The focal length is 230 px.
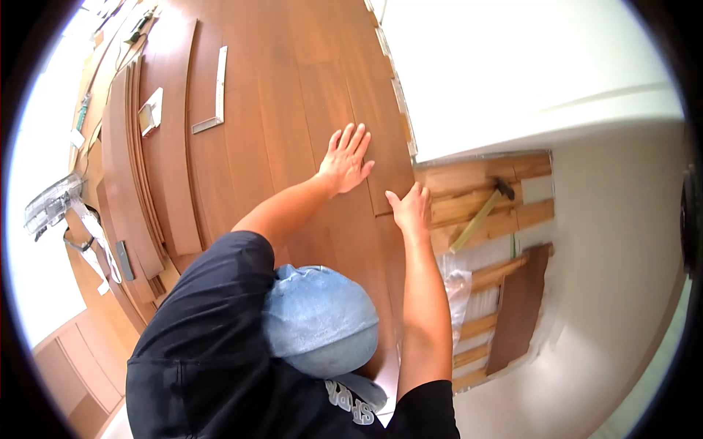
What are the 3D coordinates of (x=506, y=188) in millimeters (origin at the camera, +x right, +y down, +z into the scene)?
(491, -107, 610)

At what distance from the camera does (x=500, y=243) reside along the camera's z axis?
26.23 inches

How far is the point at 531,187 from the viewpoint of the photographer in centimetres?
63.2

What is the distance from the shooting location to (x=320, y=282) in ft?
0.847

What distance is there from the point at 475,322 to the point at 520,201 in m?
0.478

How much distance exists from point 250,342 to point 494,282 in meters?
0.805

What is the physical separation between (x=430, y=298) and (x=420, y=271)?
0.062 meters

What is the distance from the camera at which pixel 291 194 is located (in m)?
0.392

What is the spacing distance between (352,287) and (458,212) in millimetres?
490

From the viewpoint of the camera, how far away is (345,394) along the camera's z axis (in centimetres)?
24.5

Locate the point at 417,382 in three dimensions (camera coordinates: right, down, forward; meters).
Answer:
(0.098, 0.250, 0.280)

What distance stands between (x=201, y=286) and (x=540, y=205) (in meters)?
0.975

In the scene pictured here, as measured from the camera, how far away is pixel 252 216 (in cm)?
32.8

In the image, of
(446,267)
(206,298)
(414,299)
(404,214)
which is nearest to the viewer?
(206,298)

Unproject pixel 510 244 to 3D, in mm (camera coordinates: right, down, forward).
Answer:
(562, 81, 675)

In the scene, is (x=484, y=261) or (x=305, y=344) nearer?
(x=305, y=344)

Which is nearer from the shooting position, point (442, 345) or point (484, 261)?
point (442, 345)

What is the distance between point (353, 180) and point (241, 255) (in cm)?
36.2

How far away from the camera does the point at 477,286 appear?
2.255 feet

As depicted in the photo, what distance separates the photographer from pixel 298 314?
0.225 metres

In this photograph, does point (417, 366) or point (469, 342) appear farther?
point (469, 342)

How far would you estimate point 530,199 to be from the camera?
0.636 meters

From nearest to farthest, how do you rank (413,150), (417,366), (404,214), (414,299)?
1. (417,366)
2. (414,299)
3. (404,214)
4. (413,150)
